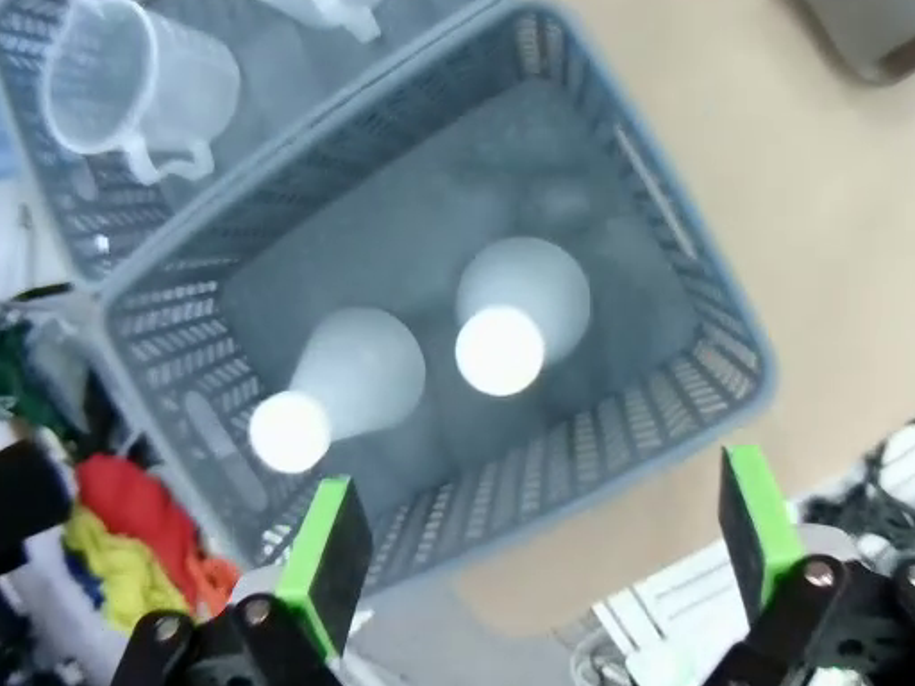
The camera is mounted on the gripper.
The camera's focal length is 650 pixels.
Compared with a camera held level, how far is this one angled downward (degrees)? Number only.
74
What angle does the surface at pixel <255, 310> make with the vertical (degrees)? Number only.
88
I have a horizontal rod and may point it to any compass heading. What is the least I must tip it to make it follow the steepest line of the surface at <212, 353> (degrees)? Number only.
86
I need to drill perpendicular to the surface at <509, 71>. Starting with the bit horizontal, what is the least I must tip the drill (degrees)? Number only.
3
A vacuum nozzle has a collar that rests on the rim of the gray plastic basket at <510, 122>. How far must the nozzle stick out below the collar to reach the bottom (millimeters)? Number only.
120
